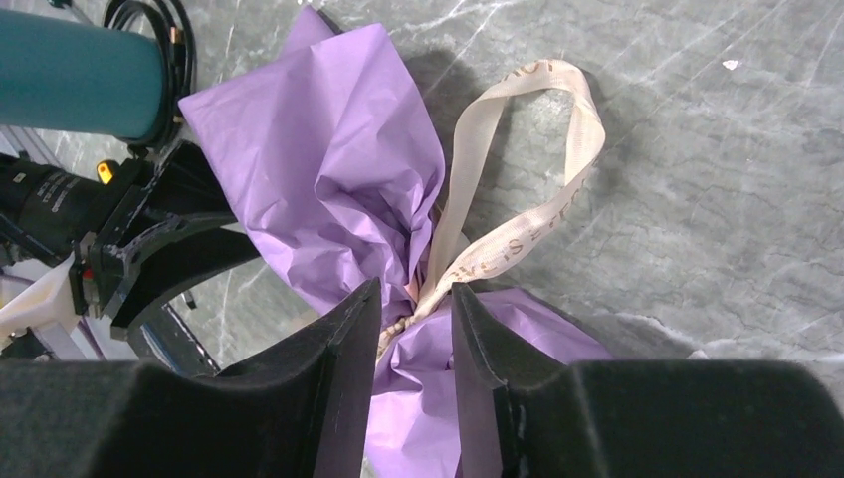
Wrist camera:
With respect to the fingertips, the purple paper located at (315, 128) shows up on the left side of the frame.
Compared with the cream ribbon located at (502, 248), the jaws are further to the left in the image.
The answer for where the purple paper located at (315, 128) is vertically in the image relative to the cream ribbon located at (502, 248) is up.
